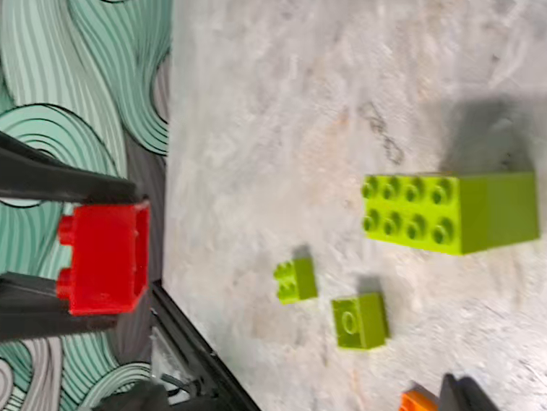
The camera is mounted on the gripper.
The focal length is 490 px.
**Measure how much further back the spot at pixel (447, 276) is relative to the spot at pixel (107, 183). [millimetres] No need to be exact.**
~107 mm

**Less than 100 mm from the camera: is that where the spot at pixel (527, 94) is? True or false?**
false

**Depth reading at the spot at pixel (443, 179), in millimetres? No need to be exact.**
~213 mm

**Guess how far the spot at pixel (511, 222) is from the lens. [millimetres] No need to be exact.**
~224 mm

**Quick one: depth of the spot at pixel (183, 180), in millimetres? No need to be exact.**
~671 mm

